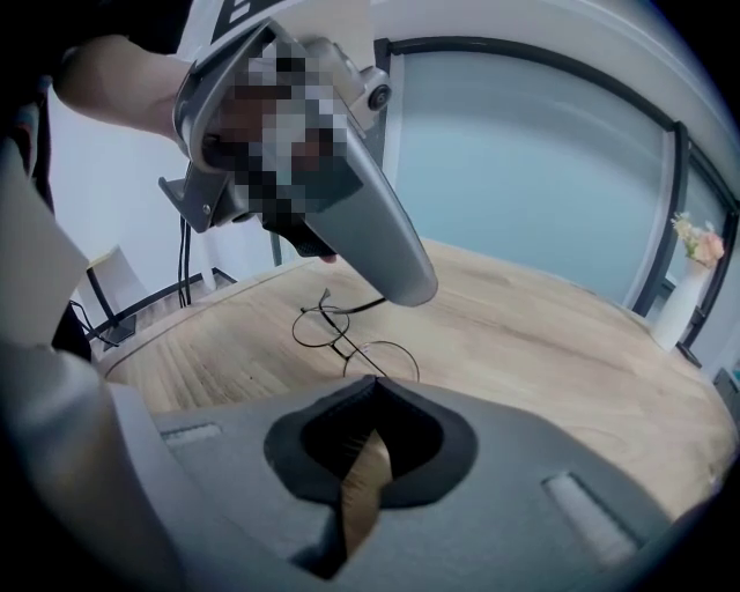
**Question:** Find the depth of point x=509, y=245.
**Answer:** roughly 69.8 centimeters

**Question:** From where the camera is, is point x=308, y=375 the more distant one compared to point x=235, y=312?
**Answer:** no

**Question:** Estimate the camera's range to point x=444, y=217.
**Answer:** roughly 80.0 centimeters

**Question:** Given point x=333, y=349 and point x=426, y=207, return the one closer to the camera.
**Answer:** point x=333, y=349

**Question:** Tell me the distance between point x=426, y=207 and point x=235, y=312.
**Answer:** roughly 90.4 centimeters

